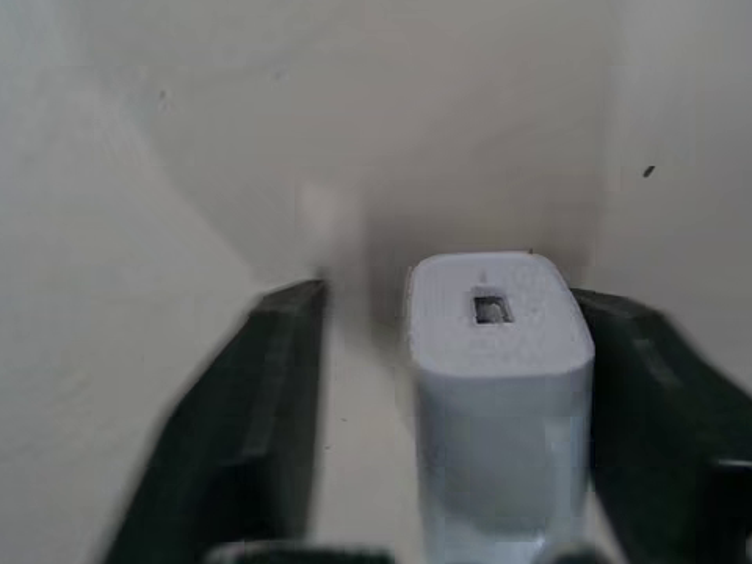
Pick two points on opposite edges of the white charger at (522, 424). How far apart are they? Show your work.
True size ≈ 2.3 cm
Opposite edges: (416, 429), (589, 421)
Apparent size = √((589 − 416)² + (429 − 421)²) = 173 px
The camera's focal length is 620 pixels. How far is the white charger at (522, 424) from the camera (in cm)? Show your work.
Distance from the camera = focal length × true size / apparent size = 620 × 2.3 / 173 = 8.2 cm
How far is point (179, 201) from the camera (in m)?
0.105
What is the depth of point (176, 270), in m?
0.108
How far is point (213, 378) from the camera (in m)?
0.071
